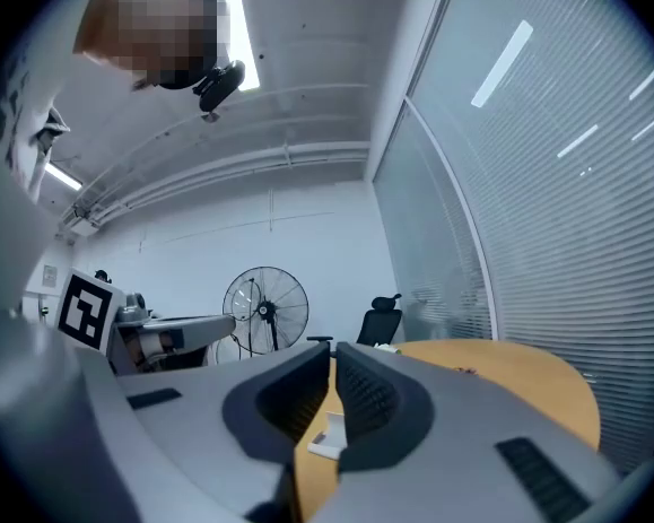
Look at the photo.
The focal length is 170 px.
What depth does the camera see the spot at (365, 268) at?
Approximately 6.4 feet.
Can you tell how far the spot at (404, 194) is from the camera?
That's 4.3 feet.
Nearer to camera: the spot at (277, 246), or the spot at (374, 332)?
The spot at (374, 332), by the look of it.
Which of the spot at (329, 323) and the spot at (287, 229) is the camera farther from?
The more distant is the spot at (287, 229).
